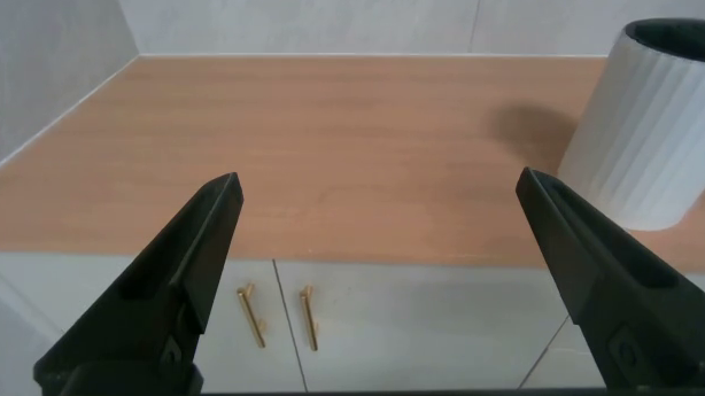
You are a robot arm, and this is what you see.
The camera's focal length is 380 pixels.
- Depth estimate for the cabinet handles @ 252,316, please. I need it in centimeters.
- The camera is 53.2 cm from the cabinet handles @ 252,316.
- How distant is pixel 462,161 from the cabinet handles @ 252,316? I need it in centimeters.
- They're about 38.7 cm apart.
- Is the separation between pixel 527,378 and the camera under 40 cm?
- Nope
